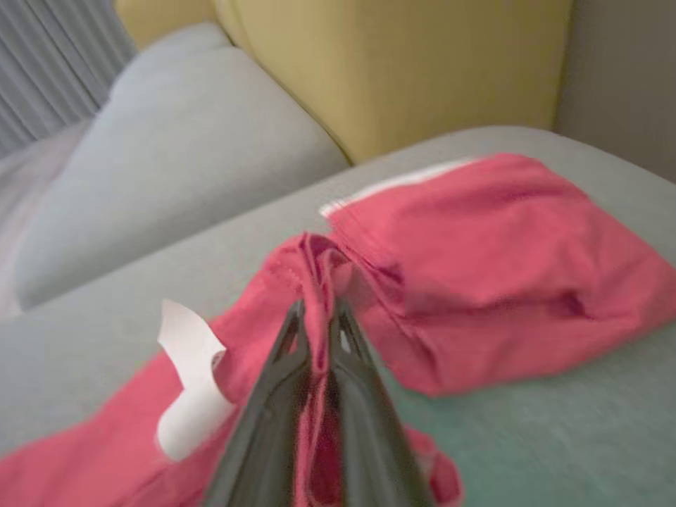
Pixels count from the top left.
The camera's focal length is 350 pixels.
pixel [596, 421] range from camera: 5.8 in
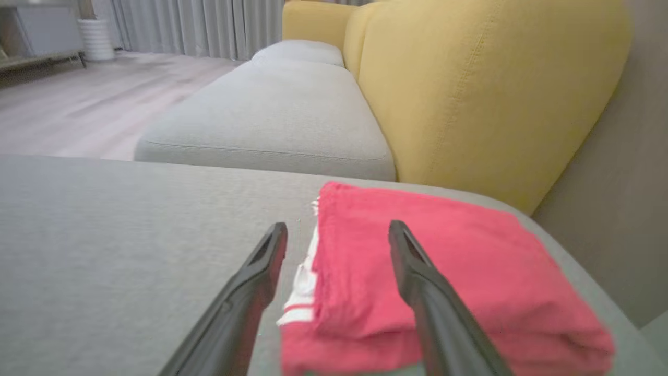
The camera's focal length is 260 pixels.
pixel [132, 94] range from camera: 66.5 in
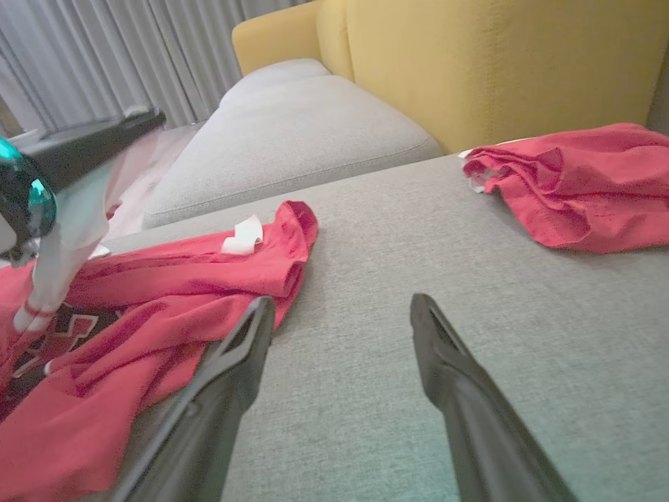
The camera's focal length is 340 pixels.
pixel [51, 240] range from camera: 7.4 in
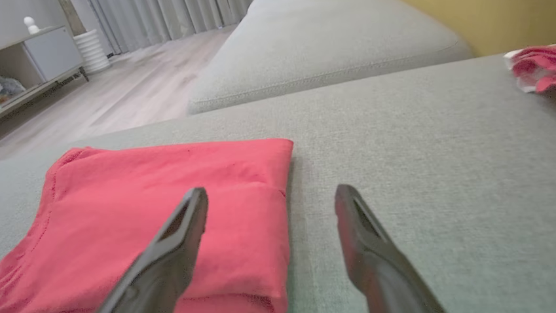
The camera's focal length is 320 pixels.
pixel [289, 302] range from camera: 6.5 in
